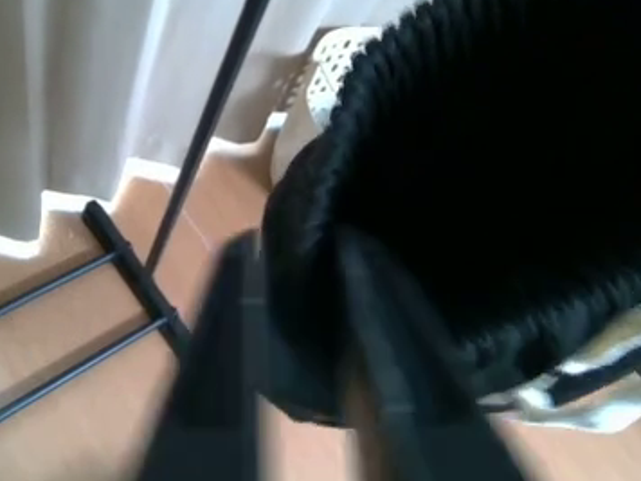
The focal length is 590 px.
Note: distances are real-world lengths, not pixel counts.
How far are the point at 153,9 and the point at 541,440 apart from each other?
1217mm

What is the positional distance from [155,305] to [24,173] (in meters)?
0.345

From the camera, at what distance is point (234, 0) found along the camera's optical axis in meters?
0.867

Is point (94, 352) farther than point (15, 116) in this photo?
Yes

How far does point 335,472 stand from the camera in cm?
113.4

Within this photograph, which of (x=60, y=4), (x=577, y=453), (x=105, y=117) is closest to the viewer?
(x=60, y=4)

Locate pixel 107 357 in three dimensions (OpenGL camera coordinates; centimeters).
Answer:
(-38.7, -21.2, -101.6)

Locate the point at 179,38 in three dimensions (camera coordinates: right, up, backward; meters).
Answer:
(-0.216, 0.304, -0.886)

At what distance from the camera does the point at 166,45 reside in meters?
0.892

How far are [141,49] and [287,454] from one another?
29.86 inches

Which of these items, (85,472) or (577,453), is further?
(577,453)

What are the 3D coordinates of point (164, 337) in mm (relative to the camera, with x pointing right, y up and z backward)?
(-299, -186, -1089)

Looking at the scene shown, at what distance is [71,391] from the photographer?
0.970 m

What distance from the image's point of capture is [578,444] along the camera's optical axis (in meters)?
1.420

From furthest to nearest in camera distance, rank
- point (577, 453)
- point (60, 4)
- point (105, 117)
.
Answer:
point (577, 453) → point (105, 117) → point (60, 4)

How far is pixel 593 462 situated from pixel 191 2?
131.1cm

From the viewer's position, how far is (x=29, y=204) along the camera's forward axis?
966 mm

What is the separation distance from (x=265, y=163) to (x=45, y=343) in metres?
0.686

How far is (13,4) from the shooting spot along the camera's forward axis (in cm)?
62.1

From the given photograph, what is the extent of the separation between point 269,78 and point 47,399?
740mm

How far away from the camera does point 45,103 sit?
32.48 inches

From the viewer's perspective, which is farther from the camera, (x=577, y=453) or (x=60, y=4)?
(x=577, y=453)

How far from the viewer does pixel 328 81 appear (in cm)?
118.6
